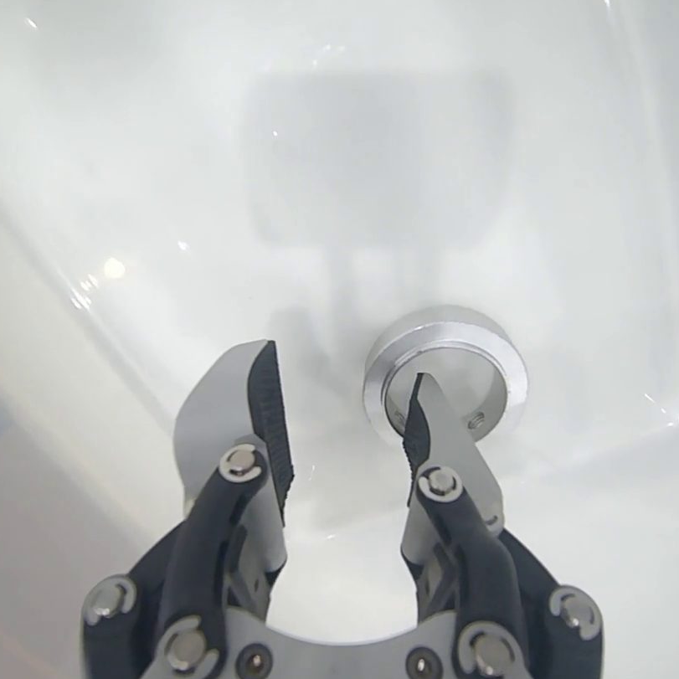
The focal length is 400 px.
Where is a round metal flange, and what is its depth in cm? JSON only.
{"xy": [457, 344], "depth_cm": 11.7}
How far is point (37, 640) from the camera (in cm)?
13.5
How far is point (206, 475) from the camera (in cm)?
8.9
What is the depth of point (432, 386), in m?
0.12
